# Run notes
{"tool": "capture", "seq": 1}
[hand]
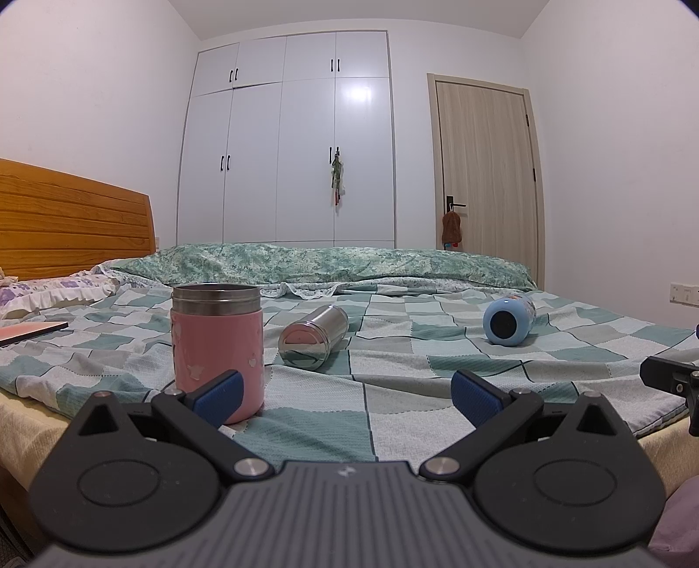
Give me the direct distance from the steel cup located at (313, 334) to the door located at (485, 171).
2.35 m.
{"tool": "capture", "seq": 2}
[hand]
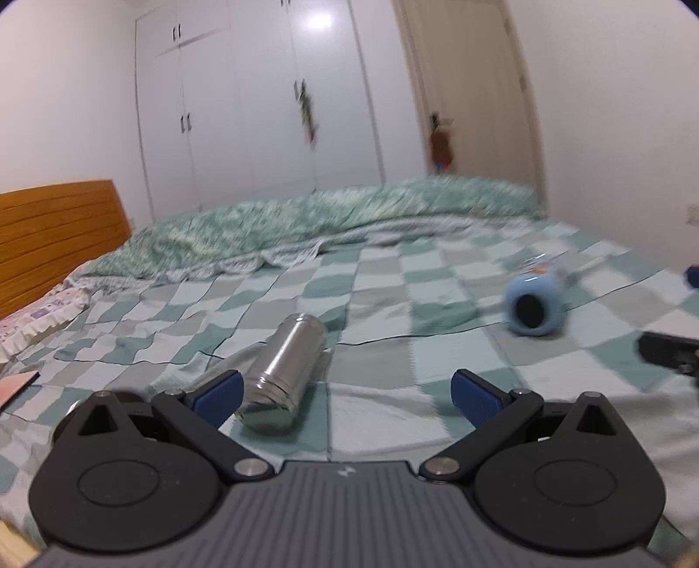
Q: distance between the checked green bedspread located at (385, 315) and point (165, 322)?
0.48 m.
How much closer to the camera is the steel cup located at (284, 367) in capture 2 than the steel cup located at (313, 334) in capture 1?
0.09 m.
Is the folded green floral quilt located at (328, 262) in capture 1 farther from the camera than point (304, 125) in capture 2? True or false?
False.
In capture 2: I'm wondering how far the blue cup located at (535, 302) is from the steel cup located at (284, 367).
0.29 m.
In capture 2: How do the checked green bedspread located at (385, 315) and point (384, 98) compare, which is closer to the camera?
The checked green bedspread located at (385, 315).
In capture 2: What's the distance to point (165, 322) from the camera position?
0.63 m.
